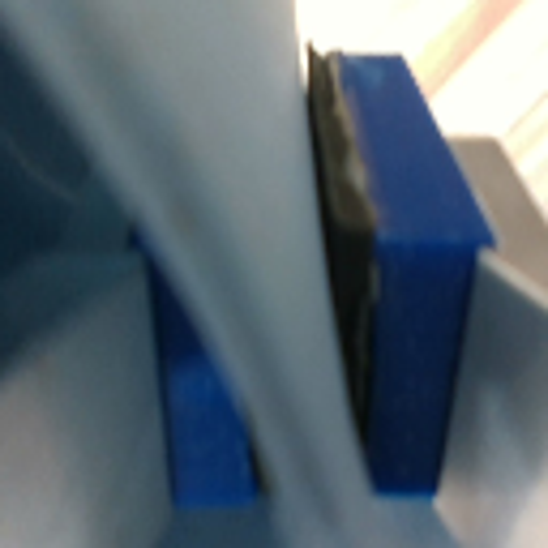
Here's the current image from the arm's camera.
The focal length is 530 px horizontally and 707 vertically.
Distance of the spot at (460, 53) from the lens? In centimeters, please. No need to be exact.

The camera is 48 cm from the spot at (460, 53).

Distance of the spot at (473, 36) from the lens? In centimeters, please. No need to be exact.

The camera is 48 cm from the spot at (473, 36).

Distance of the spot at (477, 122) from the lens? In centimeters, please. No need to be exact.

The camera is 51 cm from the spot at (477, 122).

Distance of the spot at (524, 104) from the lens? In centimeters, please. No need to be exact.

The camera is 52 cm from the spot at (524, 104).

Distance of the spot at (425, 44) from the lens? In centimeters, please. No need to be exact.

The camera is 47 cm from the spot at (425, 44).

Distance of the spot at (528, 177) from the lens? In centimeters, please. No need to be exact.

The camera is 54 cm from the spot at (528, 177).

